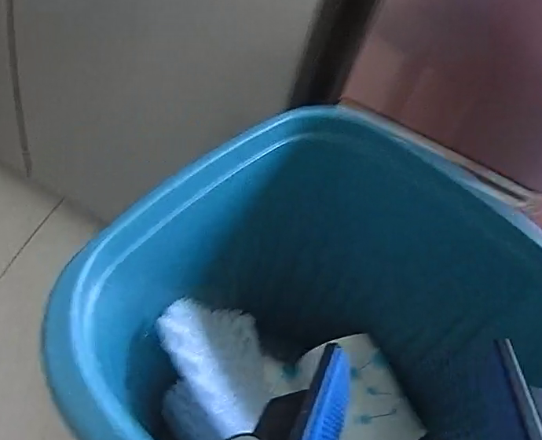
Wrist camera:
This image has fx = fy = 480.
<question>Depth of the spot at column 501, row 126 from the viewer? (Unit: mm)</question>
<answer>About 568 millimeters.</answer>
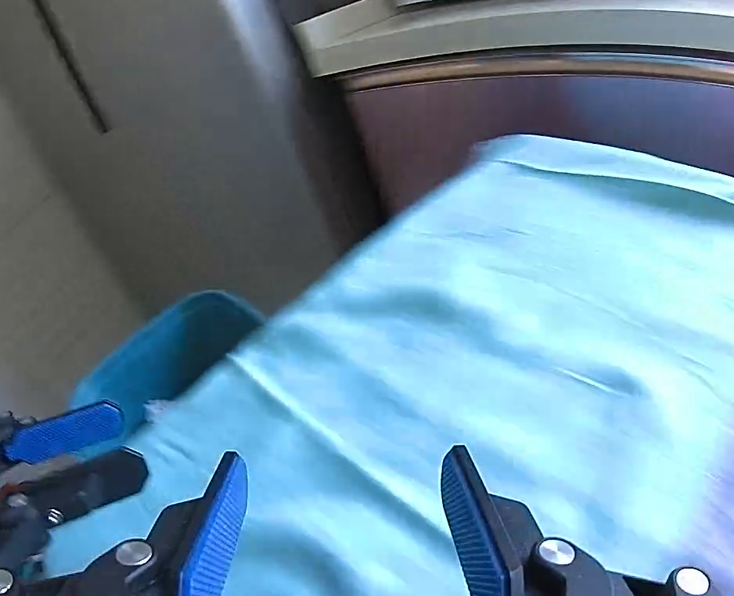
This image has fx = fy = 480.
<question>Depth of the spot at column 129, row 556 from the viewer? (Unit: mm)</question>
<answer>About 69 millimeters.</answer>
